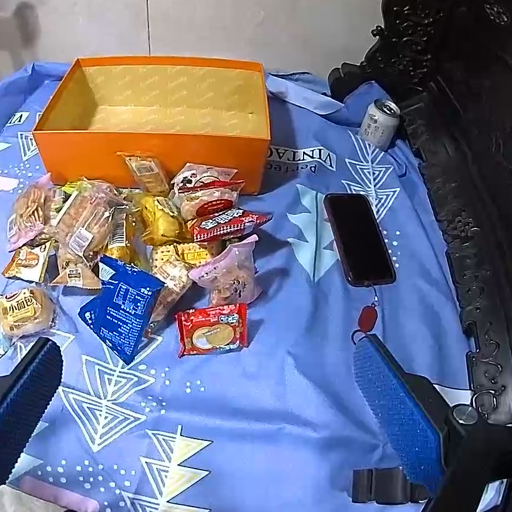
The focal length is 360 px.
Which is farther out, the black phone or the red packet seen at [211, 330]?
The black phone, I'd say.
Report the depth value at the blue packet seen at [120, 307].
The depth is 390 mm.
Which is at a greater distance from the camera, the drink can or the round bun packet seen at [23, 311]?
The drink can is the farther one.
What does the red packet seen at [211, 330] measure across?
75 mm, roughly.
What distance is the open orange box from the camera at?
The camera is 474 mm from the open orange box.
